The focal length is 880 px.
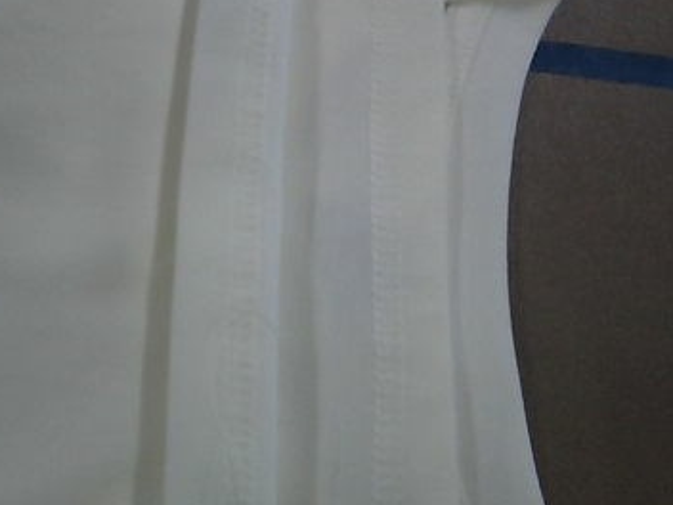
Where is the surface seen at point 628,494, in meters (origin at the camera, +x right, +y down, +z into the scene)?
(0.068, 0.056, 0.210)

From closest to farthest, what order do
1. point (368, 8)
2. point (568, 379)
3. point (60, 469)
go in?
point (60, 469) < point (568, 379) < point (368, 8)

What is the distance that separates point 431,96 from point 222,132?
0.06 meters

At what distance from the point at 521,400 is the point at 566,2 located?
115mm

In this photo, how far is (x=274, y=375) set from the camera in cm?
20.5

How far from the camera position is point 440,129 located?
0.23 m

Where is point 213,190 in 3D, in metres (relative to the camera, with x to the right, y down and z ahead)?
(-0.030, -0.015, 0.217)

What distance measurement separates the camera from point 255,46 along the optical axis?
0.762 feet

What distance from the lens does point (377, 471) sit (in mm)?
202

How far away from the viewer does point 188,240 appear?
212 millimetres

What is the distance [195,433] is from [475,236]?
8.4 centimetres

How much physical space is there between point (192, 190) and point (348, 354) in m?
0.06

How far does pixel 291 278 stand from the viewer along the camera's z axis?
0.21 meters

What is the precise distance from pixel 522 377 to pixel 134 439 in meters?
0.09

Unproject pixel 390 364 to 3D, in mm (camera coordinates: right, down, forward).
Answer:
(13, 26, 209)

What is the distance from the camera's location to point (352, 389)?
20.6cm

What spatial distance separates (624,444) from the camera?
21.3 cm

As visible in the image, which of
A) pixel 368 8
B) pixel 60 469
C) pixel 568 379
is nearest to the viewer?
pixel 60 469

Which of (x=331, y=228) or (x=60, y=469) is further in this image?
(x=331, y=228)

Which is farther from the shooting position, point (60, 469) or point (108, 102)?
point (108, 102)

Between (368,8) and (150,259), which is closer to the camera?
(150,259)

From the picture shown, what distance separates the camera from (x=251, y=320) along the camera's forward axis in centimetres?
20.8

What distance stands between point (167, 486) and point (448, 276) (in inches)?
3.27
